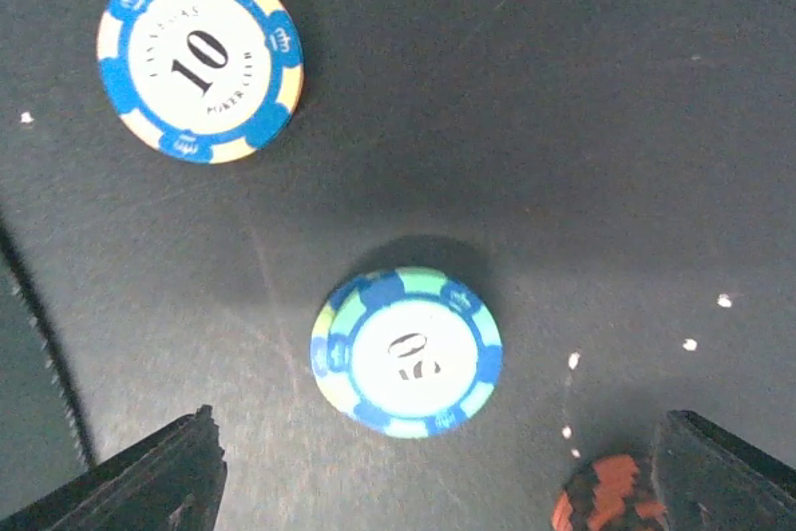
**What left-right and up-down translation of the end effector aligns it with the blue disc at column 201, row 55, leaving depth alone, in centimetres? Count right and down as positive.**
(-4.8, -6.3)

